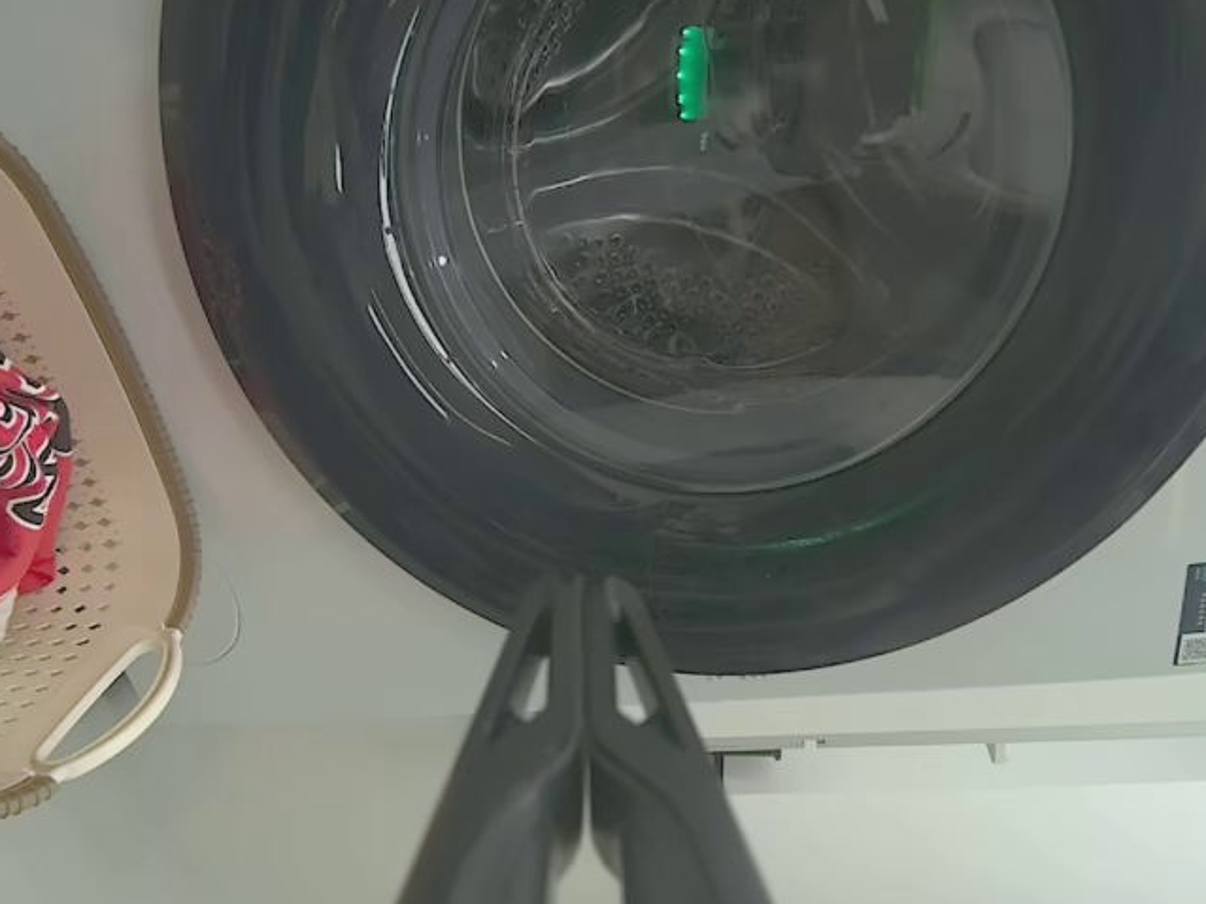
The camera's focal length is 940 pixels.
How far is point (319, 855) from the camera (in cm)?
86.4
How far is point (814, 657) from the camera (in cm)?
43.6
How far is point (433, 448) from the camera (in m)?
0.445
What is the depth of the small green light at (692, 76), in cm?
41.1
